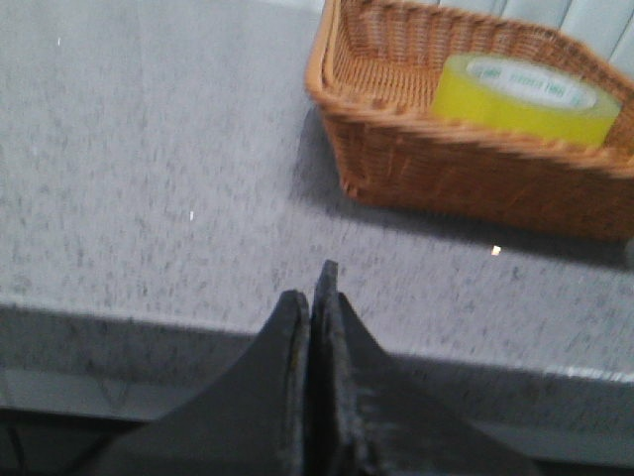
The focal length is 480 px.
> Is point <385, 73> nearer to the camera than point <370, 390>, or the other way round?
Point <370, 390>
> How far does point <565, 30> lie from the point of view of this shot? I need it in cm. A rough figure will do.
73 centimeters
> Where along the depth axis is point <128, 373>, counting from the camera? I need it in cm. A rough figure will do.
19 centimeters
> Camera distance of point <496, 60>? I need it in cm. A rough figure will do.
35 centimeters
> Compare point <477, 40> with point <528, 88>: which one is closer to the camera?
Point <528, 88>
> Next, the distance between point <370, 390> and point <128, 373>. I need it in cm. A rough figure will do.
15 centimeters
